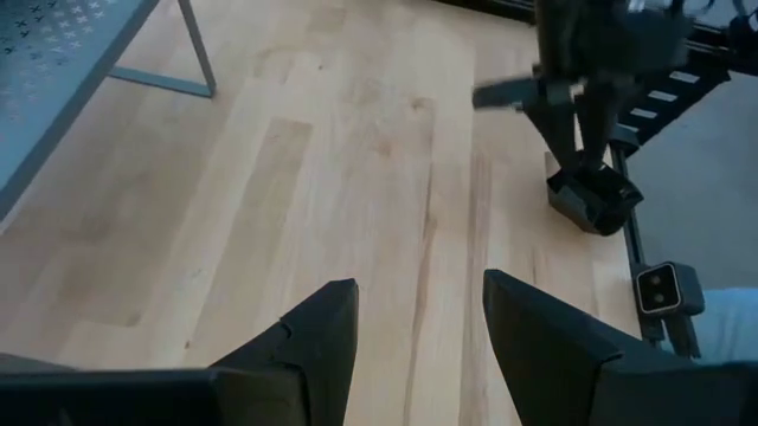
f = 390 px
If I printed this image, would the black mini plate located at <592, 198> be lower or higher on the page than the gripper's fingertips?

higher

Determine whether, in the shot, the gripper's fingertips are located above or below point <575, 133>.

below

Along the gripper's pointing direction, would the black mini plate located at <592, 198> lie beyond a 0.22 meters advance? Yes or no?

yes

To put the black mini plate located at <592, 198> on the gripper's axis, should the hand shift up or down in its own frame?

down

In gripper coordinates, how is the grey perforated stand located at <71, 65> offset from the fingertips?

left 0.204 meters, up 0.064 meters, forward 0.157 meters

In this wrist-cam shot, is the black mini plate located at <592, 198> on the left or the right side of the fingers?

right

